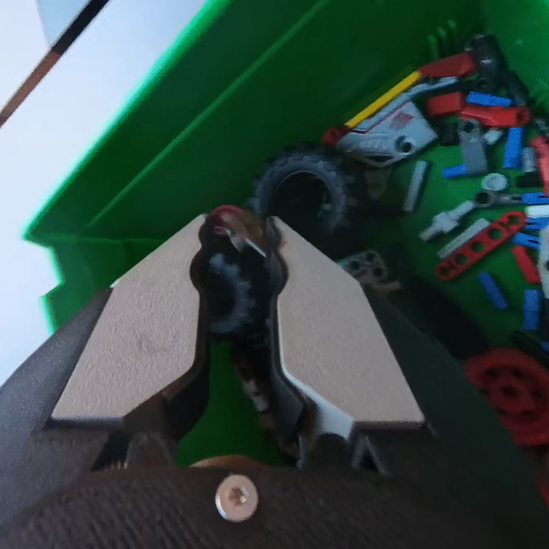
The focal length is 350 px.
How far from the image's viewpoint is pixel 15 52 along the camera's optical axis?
1.061 ft

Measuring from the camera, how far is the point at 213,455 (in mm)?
171

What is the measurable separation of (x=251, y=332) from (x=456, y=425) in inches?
3.84

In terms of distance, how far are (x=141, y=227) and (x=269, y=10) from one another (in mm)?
116

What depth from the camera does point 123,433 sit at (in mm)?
62

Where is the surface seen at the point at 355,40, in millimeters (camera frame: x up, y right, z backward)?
(86, 29, -128)

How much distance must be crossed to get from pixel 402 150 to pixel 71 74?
0.29 meters

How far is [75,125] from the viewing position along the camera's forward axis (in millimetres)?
285

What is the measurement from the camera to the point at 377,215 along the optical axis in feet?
0.56

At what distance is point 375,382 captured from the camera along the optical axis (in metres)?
0.07

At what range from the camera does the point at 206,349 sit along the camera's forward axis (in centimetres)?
7.8

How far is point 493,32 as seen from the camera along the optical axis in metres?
0.14

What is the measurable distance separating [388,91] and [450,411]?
0.14 meters

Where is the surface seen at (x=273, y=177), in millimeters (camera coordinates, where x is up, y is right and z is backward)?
(45, -1, -158)

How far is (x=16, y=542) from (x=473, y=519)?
6.3 centimetres

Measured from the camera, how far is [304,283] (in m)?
0.10

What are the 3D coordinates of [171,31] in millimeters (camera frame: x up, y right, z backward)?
(171, -73, -230)

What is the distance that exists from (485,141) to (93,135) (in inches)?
10.84
